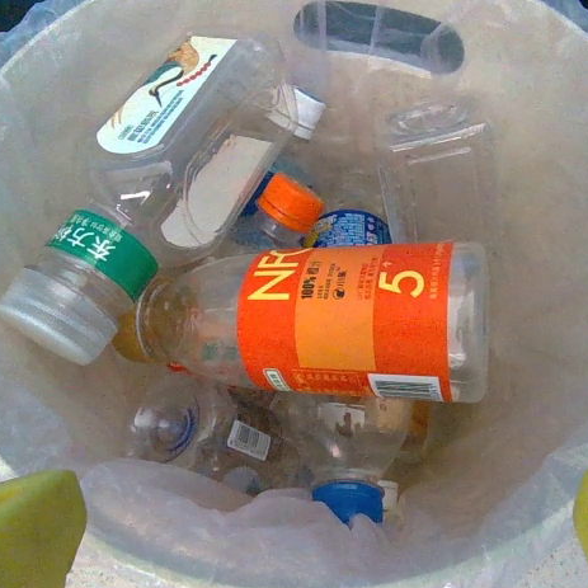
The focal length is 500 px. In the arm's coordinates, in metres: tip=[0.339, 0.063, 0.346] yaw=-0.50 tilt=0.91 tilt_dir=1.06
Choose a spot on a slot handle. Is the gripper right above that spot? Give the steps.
Slot handle: at (380, 28)
Going straight down, the gripper lands at: (324, 515)
Offset right in the image ≈ 0.028 m
Offset up in the image ≈ 0.230 m
Image right, in the arm's axes = (cos(yaw), sin(yaw)) = (cos(-0.50), sin(-0.50)) = (0.878, -0.479)
Image up, in the arm's axes = (-sin(yaw), cos(yaw)) = (0.479, 0.878)
Move = offset right × image right + offset up × image up = 0.028 × (0.878, -0.479) + 0.230 × (0.479, 0.878) = (0.135, 0.189) m
Target = tip + move = (0.339, 0.063) + (0.135, 0.189) = (0.474, 0.252) m
Distance to move = √(0.135² + 0.189²) = 0.232 m
Lined up (within 0.02 m)? 0.232 ≥ 0.02, so no
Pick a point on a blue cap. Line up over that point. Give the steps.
Blue cap: at (344, 498)
Going straight down, the gripper lands at: (324, 515)
Offset right in the image ≈ 0.008 m
Offset up in the image ≈ 0.010 m
Image right, in the arm's axes = (cos(yaw), sin(yaw)) = (cos(-0.50), sin(-0.50)) = (0.878, -0.479)
Image up, in the arm's axes = (-sin(yaw), cos(yaw)) = (0.479, 0.878)
Move = offset right × image right + offset up × image up = 0.008 × (0.878, -0.479) + 0.010 × (0.479, 0.878) = (0.012, 0.005) m
Target = tip + move = (0.339, 0.063) + (0.012, 0.005) = (0.351, 0.068) m
Distance to move = √(0.012² + 0.005²) = 0.013 m
Already lined up (within 0.02 m)? 0.013 < 0.02, so yes
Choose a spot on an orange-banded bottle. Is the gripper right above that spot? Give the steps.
Orange-banded bottle: at (344, 318)
Going straight down, the gripper lands at: (324, 515)
Offset right in the image ≈ 0.007 m
Offset up in the image ≈ 0.061 m
Image right, in the arm's axes = (cos(yaw), sin(yaw)) = (cos(-0.50), sin(-0.50)) = (0.878, -0.479)
Image up, in the arm's axes = (-sin(yaw), cos(yaw)) = (0.479, 0.878)
Move = offset right × image right + offset up × image up = 0.007 × (0.878, -0.479) + 0.061 × (0.479, 0.878) = (0.035, 0.050) m
Target = tip + move = (0.339, 0.063) + (0.035, 0.050) = (0.374, 0.113) m
Distance to move = √(0.035² + 0.050²) = 0.061 m
Lined up (within 0.02 m)? 0.061 ≥ 0.02, so no
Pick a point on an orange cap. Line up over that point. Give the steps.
Orange cap: at (290, 203)
Going straight down, the gripper lands at: (324, 515)
Offset right in the image ≈ -0.016 m
Offset up in the image ≈ 0.143 m
Image right, in the arm's axes = (cos(yaw), sin(yaw)) = (cos(-0.50), sin(-0.50)) = (0.878, -0.479)
Image up, in the arm's axes = (-sin(yaw), cos(yaw)) = (0.479, 0.878)
Move = offset right × image right + offset up × image up = -0.016 × (0.878, -0.479) + 0.143 × (0.479, 0.878) = (0.054, 0.133) m
Target = tip + move = (0.339, 0.063) + (0.054, 0.133) = (0.393, 0.196) m
Distance to move = √(0.054² + 0.133²) = 0.144 m
Already lined up (within 0.02 m)? 0.144 ≥ 0.02, so no
